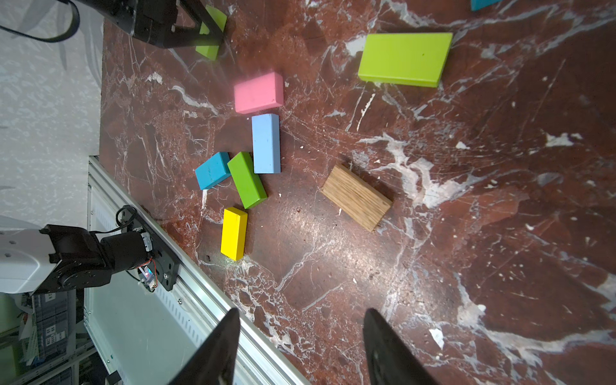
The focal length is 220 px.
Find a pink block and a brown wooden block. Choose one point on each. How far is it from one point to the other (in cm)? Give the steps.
Pink block: pixel (257, 92), depth ≈ 23.7 cm
Brown wooden block: pixel (362, 202), depth ≈ 19.2 cm
Gap across the image ≈ 15.0 cm
Depth gap = 23.7 − 19.2 = 4.5 cm
Distance = √(gap across the image² + depth gap²) = √(15.0² + 4.5²) = 15.7 cm
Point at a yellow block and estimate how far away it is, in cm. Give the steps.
Position in the image: (234, 218)
Opposite edges: (231, 258), (236, 208)
Span in the image = √((236 − 231)² + (258 − 208)²) = 50 px
Physical span ≈ 6.4 cm
Depth = focal length × physical span / span in the image = 220 × 6.4 / 50 = 28.2 cm
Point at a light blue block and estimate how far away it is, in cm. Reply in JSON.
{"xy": [266, 123], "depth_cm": 23.7}
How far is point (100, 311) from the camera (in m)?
0.637
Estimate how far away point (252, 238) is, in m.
0.287
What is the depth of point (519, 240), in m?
0.153
